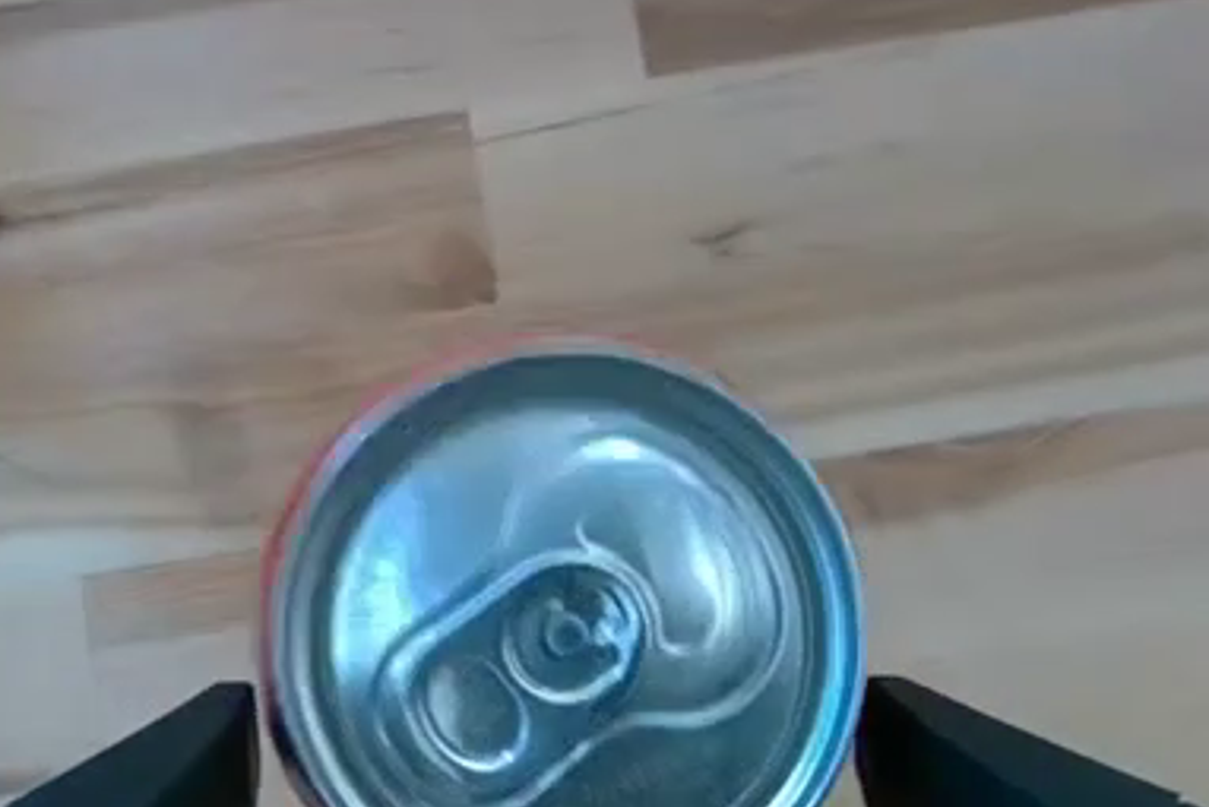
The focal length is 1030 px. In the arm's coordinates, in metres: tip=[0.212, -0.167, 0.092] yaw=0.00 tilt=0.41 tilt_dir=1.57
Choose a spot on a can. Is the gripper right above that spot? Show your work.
Can: pixel (564, 637)
Where the gripper would land: (564, 734)
Offset right in the image ≈ 0.000 m
Offset up in the image ≈ 0.010 m
Image right, in the arm's axes = (cos(yaw), sin(yaw)) = (cos(0.00), sin(0.00)) = (1.000, 0.000)
Image up, in the arm's axes = (-sin(yaw), cos(yaw)) = (0.000, 1.000)
Move = offset right · image right + offset up · image up = 0.000 · (1.000, 0.000) + 0.010 · (0.000, 1.000) = (0.000, 0.010) m
Goal = tip + move = (0.212, -0.167) + (0.000, 0.010) = (0.212, -0.157) m
Distance to move = √(0.000² + 0.010²) = 0.010 m
Lined up (within 0.02 m)? 0.010 < 0.02, so yes
